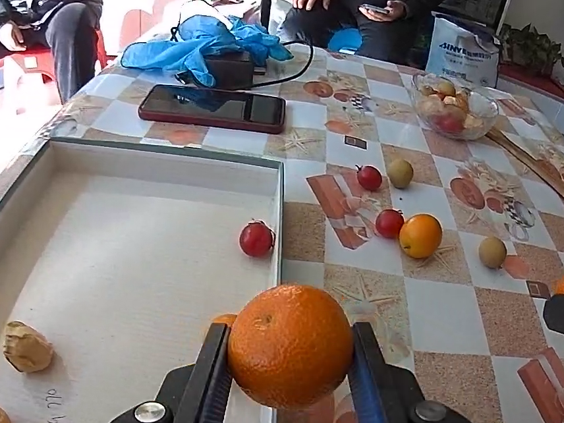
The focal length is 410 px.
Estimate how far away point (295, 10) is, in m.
1.140
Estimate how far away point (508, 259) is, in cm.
33.6
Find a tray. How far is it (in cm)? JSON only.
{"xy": [109, 246], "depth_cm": 27.5}
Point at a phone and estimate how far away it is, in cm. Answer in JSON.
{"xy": [226, 109], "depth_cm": 43.2}
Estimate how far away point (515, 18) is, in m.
1.737
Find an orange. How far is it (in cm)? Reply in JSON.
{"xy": [292, 338], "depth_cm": 9.9}
